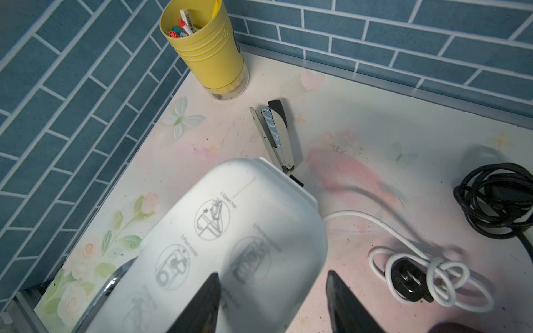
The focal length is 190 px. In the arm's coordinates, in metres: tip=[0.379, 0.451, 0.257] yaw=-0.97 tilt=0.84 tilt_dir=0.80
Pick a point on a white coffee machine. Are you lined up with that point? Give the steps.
White coffee machine: pixel (231, 231)
Where the gripper would land if it went straight down: (270, 279)
Offset right in the picture ≈ -0.022 m
Offset up in the picture ≈ 0.022 m
Picture right, in the arm's axes = (cos(yaw), sin(yaw)) = (cos(-0.97), sin(-0.97)) = (0.565, -0.825)
Picture up, in the arm's axes = (-sin(yaw), cos(yaw)) = (0.825, 0.565)
Move = offset right × picture right + offset up × picture up = -0.022 × (0.565, -0.825) + 0.022 × (0.825, 0.565) = (0.006, 0.031) m
New position = tip + move = (0.379, 0.451) + (0.006, 0.031) = (0.385, 0.482) m
Distance to move = √(0.006² + 0.031²) = 0.032 m
Lined up (within 0.02 m)? 0.032 ≥ 0.02, so no
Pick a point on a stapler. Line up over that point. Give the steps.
Stapler: pixel (274, 135)
Where the gripper would land if it went straight down: (270, 279)
Offset right in the picture ≈ -0.038 m, ignoring height (the point only appears right of the landing spot because of the viewpoint)
Offset up in the picture ≈ 0.209 m
Picture right, in the arm's axes = (cos(yaw), sin(yaw)) = (cos(-0.97), sin(-0.97)) = (0.565, -0.825)
Picture up, in the arm's axes = (-sin(yaw), cos(yaw)) = (0.825, 0.565)
Move = offset right × picture right + offset up × picture up = -0.038 × (0.565, -0.825) + 0.209 × (0.825, 0.565) = (0.151, 0.149) m
New position = tip + move = (0.379, 0.451) + (0.151, 0.149) = (0.530, 0.600) m
Distance to move = √(0.151² + 0.149²) = 0.212 m
Lined up to begin with (within 0.02 m)? 0.212 ≥ 0.02, so no
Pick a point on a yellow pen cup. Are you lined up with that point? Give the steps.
Yellow pen cup: pixel (207, 49)
Where the gripper would land if it went straight down: (270, 279)
Offset right in the picture ≈ -0.134 m
Offset up in the picture ≈ 0.315 m
Picture right, in the arm's axes = (cos(yaw), sin(yaw)) = (cos(-0.97), sin(-0.97)) = (0.565, -0.825)
Picture up, in the arm's axes = (-sin(yaw), cos(yaw)) = (0.825, 0.565)
Move = offset right × picture right + offset up × picture up = -0.134 × (0.565, -0.825) + 0.315 × (0.825, 0.565) = (0.184, 0.289) m
New position = tip + move = (0.379, 0.451) + (0.184, 0.289) = (0.563, 0.740) m
Distance to move = √(0.184² + 0.289²) = 0.343 m
Lined up (within 0.02 m)? 0.343 ≥ 0.02, so no
